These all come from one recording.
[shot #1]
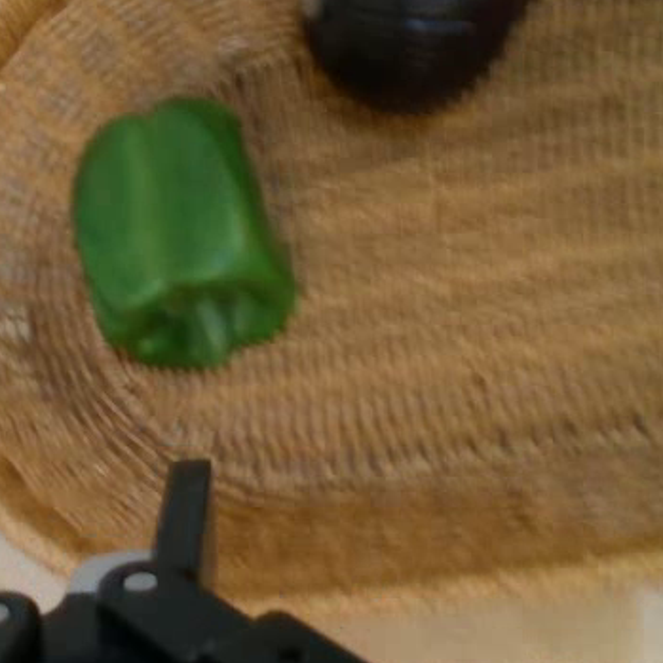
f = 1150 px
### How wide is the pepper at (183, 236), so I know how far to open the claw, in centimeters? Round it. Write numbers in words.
six centimetres

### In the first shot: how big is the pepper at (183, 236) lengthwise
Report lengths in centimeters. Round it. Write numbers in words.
nine centimetres

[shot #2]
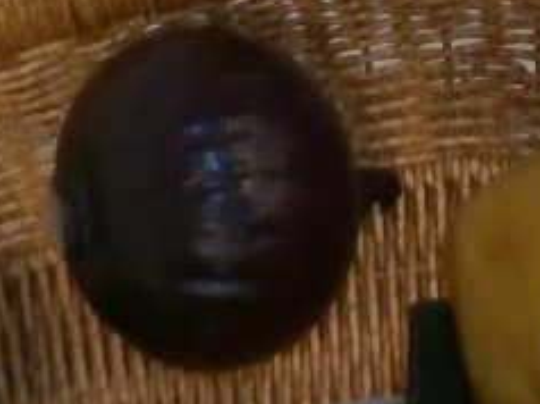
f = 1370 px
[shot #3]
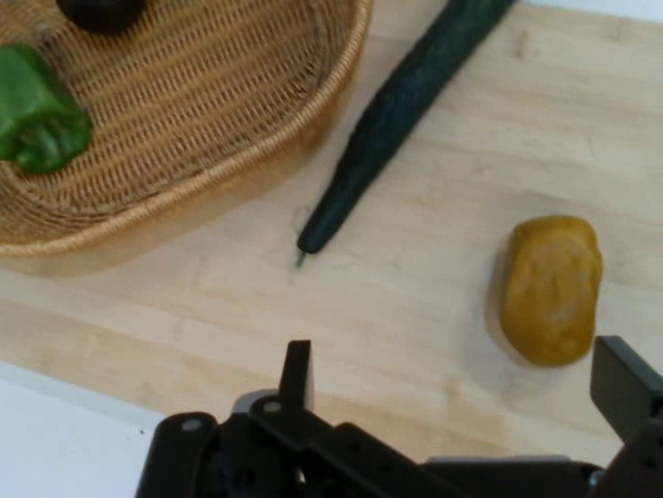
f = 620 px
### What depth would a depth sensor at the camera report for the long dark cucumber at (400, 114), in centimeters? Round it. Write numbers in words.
forty-two centimetres

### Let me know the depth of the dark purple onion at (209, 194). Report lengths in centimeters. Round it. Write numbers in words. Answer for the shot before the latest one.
thirty centimetres

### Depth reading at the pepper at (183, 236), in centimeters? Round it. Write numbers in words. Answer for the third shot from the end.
thirty-five centimetres

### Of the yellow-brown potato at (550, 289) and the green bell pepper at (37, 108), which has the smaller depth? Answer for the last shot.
the yellow-brown potato

